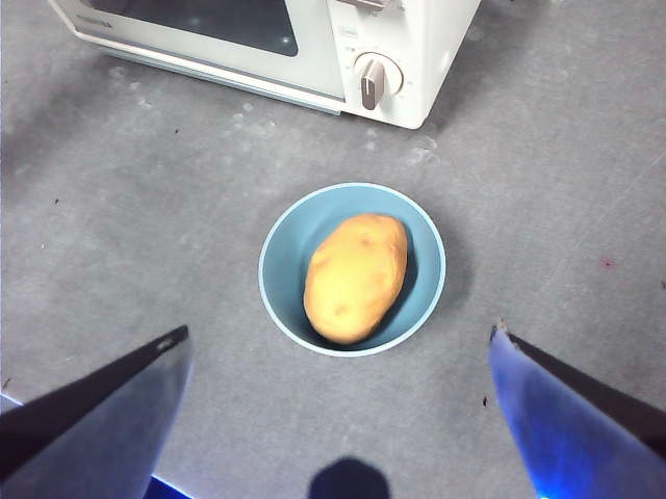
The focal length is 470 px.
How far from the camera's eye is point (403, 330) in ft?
0.981

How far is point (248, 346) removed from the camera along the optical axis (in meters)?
0.346

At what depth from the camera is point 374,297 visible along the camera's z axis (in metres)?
0.297

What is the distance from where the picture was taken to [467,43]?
0.437 m

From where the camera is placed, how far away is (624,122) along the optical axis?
0.381m

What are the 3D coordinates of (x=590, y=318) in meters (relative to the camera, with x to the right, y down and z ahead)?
(0.169, 0.048, 0.321)

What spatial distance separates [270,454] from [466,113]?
0.311m

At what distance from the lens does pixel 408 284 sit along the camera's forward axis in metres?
0.339

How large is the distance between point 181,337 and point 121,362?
0.019 m

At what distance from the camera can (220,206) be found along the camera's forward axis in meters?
0.398

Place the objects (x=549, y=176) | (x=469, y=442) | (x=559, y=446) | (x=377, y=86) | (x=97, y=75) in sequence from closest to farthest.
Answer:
(x=559, y=446), (x=469, y=442), (x=377, y=86), (x=549, y=176), (x=97, y=75)

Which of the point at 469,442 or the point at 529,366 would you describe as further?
the point at 469,442

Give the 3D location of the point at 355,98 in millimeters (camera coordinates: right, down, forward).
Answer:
(11, -116, 364)

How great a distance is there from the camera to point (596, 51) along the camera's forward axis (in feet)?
1.358

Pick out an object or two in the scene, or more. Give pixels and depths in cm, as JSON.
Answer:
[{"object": "blue bowl", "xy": [279, 272], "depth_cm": 32.6}, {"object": "potato", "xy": [355, 277], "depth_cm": 29.5}]

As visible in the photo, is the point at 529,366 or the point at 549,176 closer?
the point at 529,366

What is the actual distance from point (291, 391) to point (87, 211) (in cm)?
24.4

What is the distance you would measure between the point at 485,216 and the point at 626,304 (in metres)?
0.112
